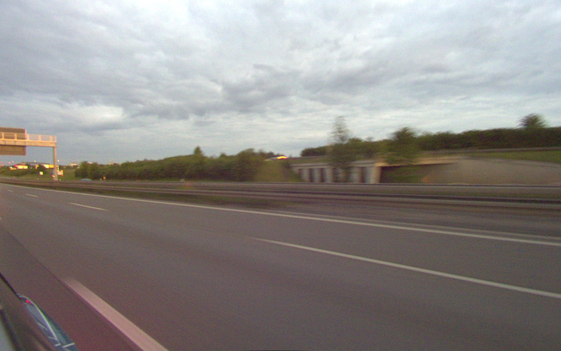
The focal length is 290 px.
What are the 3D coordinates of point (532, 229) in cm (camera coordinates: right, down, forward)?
(680, 142, 774)

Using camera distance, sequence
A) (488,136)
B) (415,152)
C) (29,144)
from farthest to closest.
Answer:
(488,136) → (29,144) → (415,152)

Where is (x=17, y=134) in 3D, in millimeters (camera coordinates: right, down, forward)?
(-41669, -6223, 46872)

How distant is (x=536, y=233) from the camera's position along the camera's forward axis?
7.34 metres

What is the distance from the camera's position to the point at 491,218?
32.5 feet

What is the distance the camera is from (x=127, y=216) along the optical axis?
11.9m

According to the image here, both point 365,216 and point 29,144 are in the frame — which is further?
point 29,144

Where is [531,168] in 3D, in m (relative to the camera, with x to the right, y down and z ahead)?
(36.97, -0.85, 42.22)

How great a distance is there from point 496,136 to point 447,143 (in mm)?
8970

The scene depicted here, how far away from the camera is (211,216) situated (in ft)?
38.5

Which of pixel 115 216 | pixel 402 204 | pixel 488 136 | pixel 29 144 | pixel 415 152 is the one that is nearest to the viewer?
pixel 402 204

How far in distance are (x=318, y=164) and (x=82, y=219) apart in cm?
5329

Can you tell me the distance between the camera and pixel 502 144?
5897 cm

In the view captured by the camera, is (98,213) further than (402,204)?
Yes

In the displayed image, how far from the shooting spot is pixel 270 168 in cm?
6753

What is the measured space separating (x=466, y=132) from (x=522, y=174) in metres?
22.8

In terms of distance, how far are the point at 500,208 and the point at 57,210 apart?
19.0 meters

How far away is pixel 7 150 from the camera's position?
4606 centimetres

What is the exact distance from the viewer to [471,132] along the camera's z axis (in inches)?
2443

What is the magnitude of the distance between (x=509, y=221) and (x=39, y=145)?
60.7 m

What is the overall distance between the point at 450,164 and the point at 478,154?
14.5 ft

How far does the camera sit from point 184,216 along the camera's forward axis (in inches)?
470
